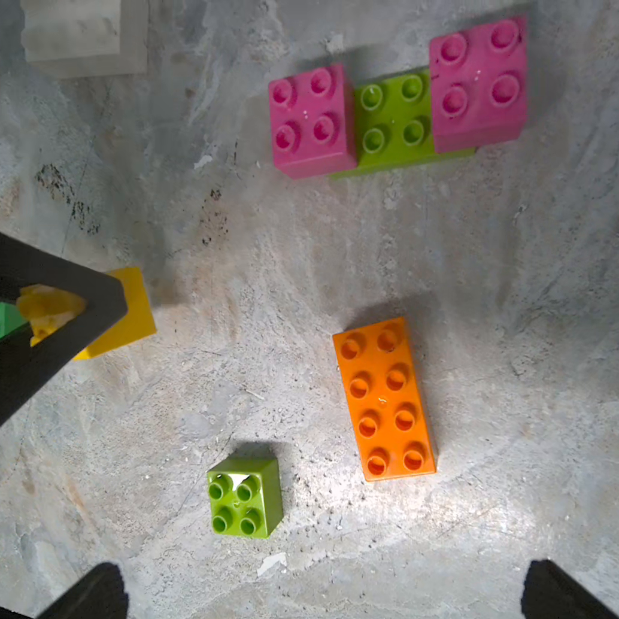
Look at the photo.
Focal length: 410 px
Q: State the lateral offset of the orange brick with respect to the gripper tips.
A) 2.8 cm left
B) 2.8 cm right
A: B
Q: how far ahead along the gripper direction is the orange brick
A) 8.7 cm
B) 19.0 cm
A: A
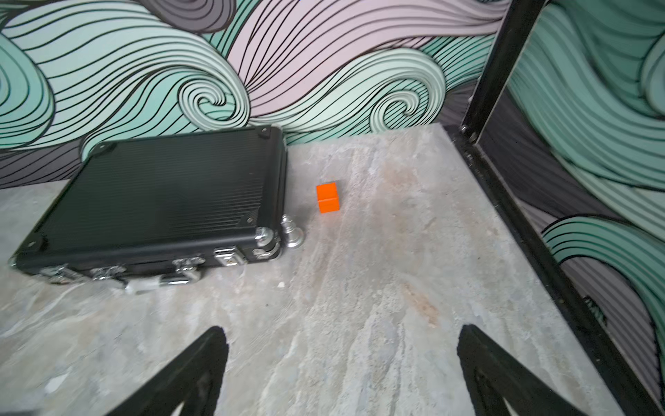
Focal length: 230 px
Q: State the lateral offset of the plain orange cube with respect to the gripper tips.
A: 1.7 cm left
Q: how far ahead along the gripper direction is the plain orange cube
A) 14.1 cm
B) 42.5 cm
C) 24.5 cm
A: C
